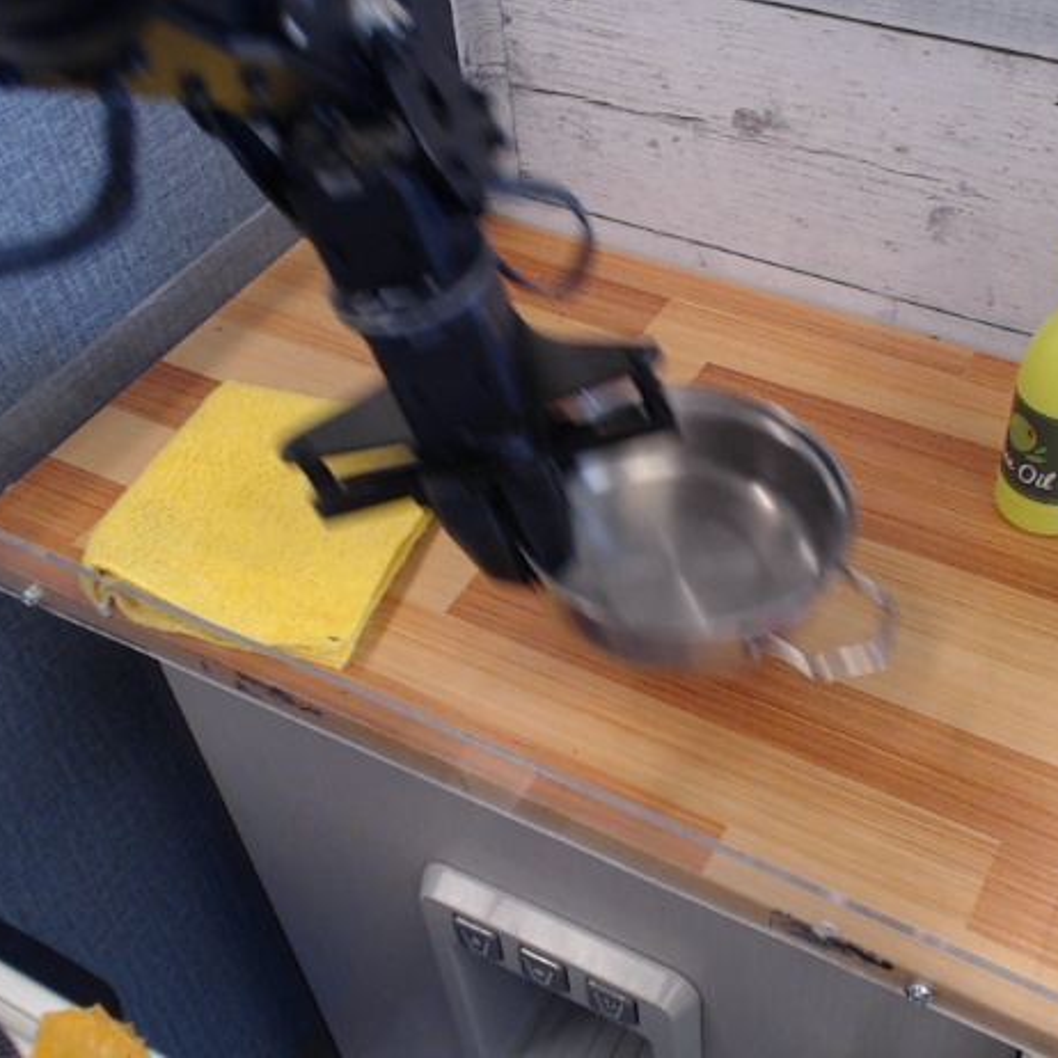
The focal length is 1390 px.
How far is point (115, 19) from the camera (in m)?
0.202
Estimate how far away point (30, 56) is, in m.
0.206
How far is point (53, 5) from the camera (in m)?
0.196
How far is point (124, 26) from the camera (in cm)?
20.4
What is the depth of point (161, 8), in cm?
21.7
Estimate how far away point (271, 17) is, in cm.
24.0
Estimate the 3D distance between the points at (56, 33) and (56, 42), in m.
0.001
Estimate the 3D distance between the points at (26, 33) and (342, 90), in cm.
7.6
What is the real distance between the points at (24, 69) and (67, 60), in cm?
0.9
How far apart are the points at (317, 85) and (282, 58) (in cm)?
2.1
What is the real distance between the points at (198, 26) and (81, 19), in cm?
3.0
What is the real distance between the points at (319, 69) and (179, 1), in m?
0.036
